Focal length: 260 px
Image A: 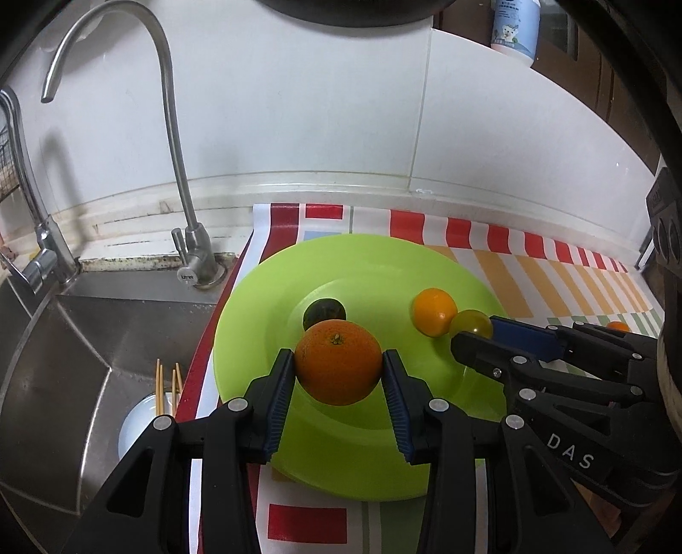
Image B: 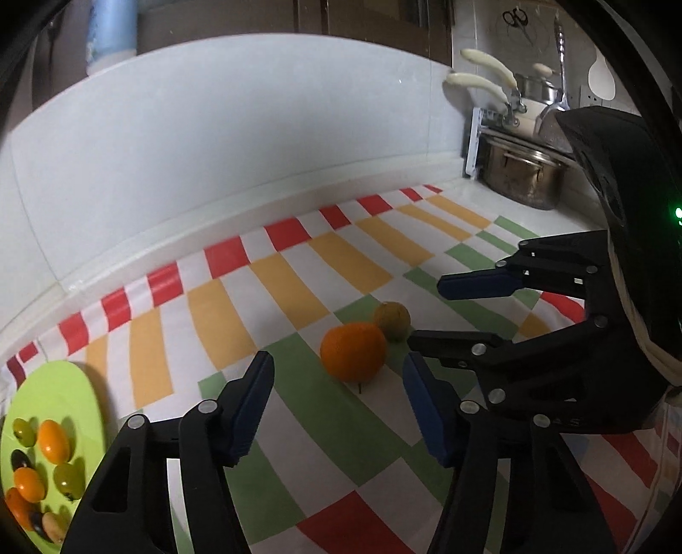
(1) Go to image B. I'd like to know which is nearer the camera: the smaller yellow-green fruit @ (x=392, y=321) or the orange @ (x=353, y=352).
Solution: The orange
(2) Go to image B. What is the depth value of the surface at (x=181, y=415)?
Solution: About 138 mm
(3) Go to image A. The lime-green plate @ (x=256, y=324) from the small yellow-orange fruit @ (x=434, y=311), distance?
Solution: About 124 mm
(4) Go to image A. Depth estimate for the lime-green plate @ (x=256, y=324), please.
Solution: About 176 mm
